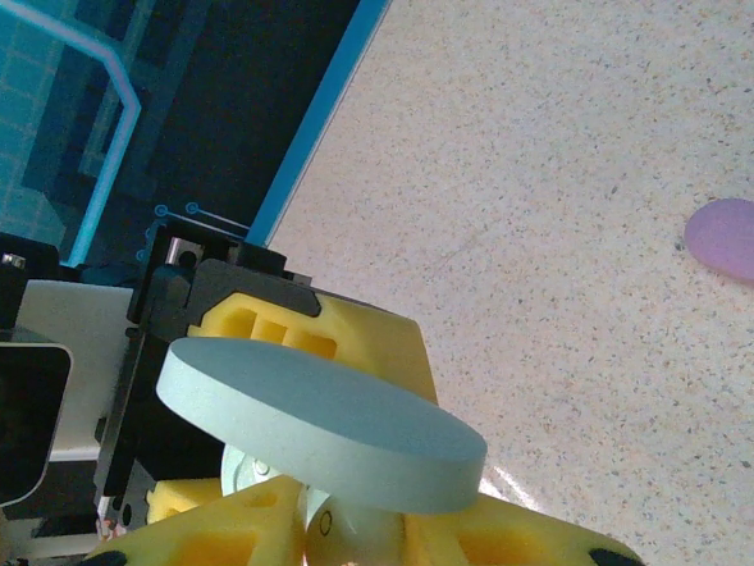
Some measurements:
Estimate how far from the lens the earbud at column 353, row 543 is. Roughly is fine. 0.08 metres
